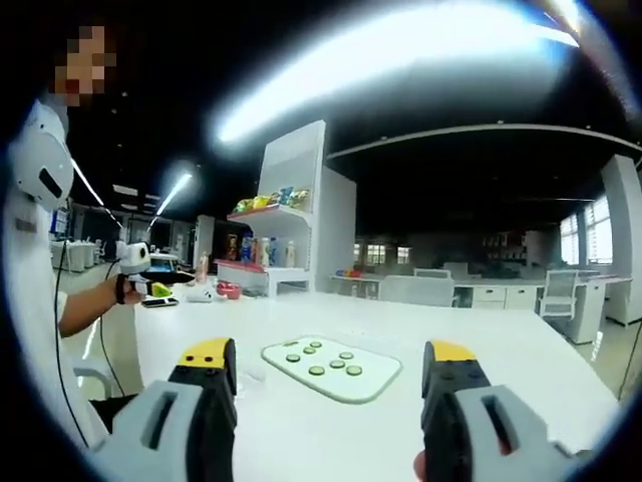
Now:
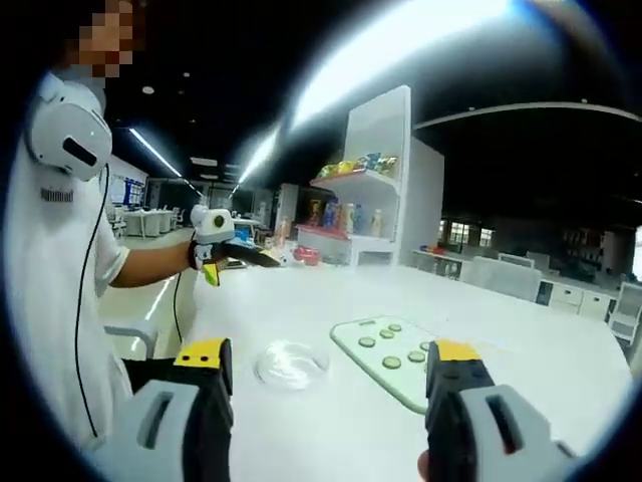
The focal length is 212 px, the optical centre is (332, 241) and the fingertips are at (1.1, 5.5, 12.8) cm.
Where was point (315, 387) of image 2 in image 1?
[255, 397]
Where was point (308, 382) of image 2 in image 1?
[246, 392]
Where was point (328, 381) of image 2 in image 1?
[266, 391]
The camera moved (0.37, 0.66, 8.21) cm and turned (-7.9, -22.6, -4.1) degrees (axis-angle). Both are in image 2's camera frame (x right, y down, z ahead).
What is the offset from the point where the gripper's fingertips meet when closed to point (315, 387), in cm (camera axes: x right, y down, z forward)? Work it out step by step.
Match in image 1: (255, 397)
Lens distortion: too large to triangulate
Depth by eye ≈ 23.6 cm
Right of the camera ≈ -2.3 cm
Down from the camera ≈ 19.6 cm
From the fingertips = (right, down, depth) - fingertips = (-2.3, 19.6, 23.6) - (1.1, 5.5, 12.8) = (-3.4, 14.1, 10.8) cm
Between the fingers? no
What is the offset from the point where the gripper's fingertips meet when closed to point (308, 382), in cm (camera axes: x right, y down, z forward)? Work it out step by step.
Match in image 1: (246, 392)
Lens distortion: too large to triangulate
Depth by eye ≈ 24.5 cm
Right of the camera ≈ -3.3 cm
Down from the camera ≈ 19.4 cm
From the fingertips = (right, down, depth) - fingertips = (-3.3, 19.4, 24.5) - (1.1, 5.5, 12.8) = (-4.4, 13.9, 11.7) cm
Between the fingers? no
